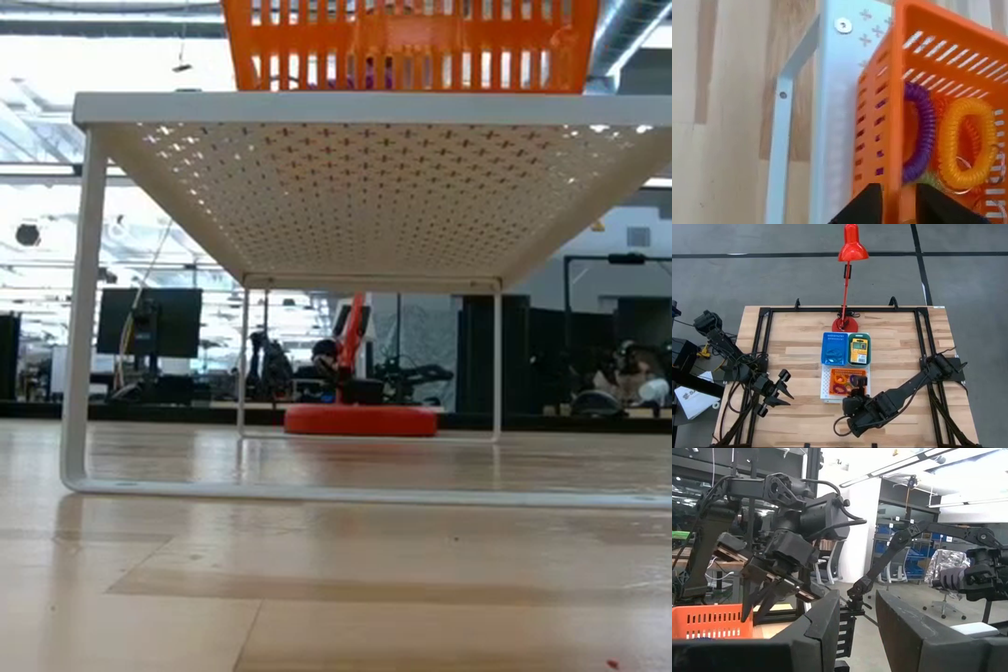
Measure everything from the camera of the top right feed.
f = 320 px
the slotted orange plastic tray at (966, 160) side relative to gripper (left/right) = Right.
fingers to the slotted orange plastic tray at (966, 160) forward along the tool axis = 2.8 in.
